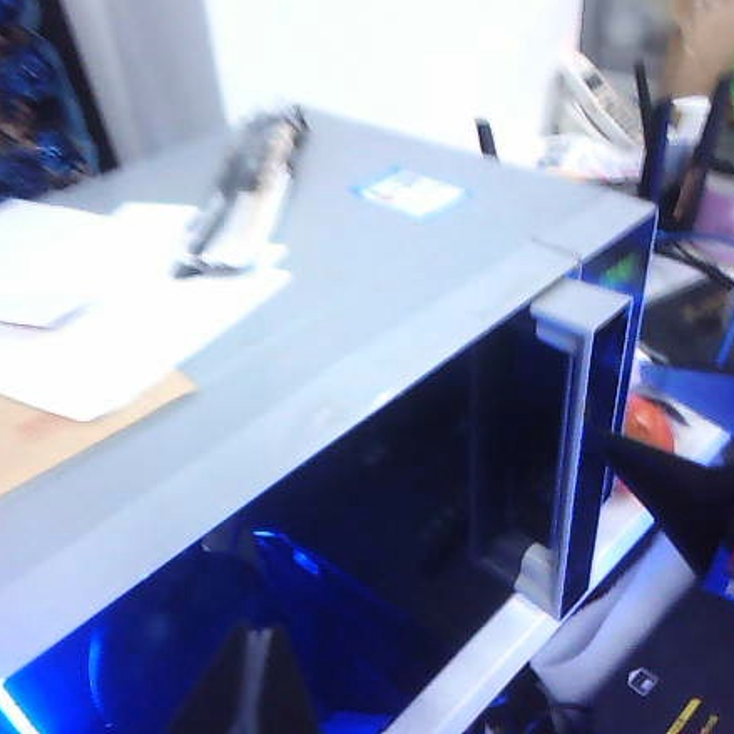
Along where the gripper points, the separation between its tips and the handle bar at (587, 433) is 10.2 inches.
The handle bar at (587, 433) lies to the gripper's right.
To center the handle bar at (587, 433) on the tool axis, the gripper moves 5.5 inches to the right and 6.2 inches down.
